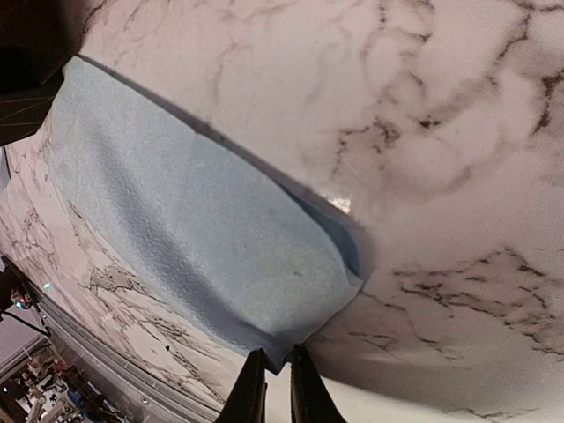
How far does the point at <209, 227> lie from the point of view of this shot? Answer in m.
About 0.084m.
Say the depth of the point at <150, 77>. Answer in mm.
It's 75mm away.
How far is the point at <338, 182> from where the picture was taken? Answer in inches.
Looks like 2.5in.
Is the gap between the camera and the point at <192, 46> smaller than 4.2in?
yes
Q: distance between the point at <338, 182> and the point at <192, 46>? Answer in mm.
That's roughly 47mm.
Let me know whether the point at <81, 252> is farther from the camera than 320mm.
no
